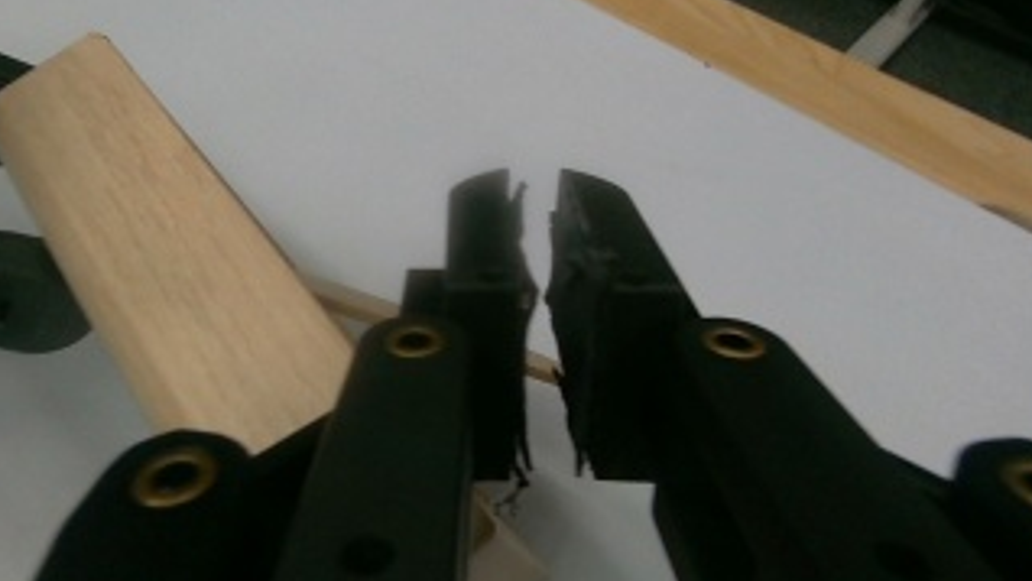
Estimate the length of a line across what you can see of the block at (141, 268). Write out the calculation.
Real size ≈ 2.9 cm
Edges: (86, 313), (233, 196)
Size in pixels = √((233 − 86)² + (313 − 196)²) = 188 px
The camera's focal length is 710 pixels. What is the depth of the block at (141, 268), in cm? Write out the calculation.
Distance = focal length × real size / size in pixels = 710 × 2.9 / 188 = 11.0 cm
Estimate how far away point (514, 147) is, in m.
0.301
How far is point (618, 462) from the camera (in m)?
0.080
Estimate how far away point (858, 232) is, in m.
0.283
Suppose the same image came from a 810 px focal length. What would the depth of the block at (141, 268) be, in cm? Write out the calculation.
Distance = focal length × real size / size in pixels = 810 × 2.9 / 188 = 12.5 cm
